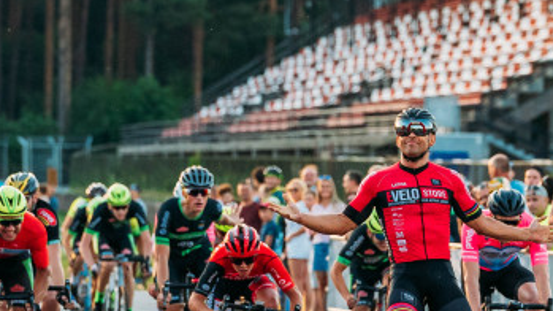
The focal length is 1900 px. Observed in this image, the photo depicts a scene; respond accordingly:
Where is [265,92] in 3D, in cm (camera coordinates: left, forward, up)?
(38, 6437, 211)

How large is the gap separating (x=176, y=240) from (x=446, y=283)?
4224 mm

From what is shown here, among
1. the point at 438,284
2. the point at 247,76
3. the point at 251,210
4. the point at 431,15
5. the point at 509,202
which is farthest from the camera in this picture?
the point at 247,76

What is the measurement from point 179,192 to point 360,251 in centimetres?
194

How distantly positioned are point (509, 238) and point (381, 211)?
2.61ft

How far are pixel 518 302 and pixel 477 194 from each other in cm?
604

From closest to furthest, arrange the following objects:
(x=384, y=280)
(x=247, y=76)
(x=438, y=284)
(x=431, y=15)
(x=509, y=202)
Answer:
(x=438, y=284) < (x=509, y=202) < (x=384, y=280) < (x=431, y=15) < (x=247, y=76)

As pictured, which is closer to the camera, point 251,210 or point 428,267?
point 428,267

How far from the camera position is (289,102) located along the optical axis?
60836 millimetres

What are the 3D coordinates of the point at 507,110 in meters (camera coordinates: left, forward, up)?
(-5.43, 44.85, 1.06)

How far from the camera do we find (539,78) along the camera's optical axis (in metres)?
45.1

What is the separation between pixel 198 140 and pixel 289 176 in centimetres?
1941

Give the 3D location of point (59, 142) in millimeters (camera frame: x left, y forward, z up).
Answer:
(8382, 73379, 521)

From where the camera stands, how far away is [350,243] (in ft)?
52.6

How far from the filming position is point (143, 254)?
17960mm

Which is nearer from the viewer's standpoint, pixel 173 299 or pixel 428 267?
pixel 428 267

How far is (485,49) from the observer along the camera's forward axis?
51.2 m

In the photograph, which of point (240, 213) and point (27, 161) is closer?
point (240, 213)

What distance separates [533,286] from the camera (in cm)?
1376

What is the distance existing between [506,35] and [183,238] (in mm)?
37648

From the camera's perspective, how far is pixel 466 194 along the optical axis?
36.9 feet

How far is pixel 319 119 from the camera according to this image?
53161 millimetres

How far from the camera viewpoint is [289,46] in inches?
2789
